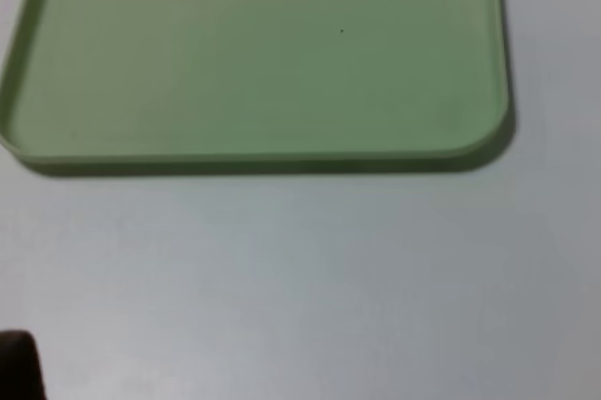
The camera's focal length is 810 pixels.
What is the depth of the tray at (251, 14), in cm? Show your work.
True size: about 24.3 cm
Edges: (22, 13), (501, 13)
Size in pixels = 501 - 22 = 479 px
Distance from the camera = focal length * true size / size in pixels = 810 * 24.3 / 479 = 41.1 cm
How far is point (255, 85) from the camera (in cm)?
39.6
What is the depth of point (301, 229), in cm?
36.3
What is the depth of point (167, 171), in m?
0.38
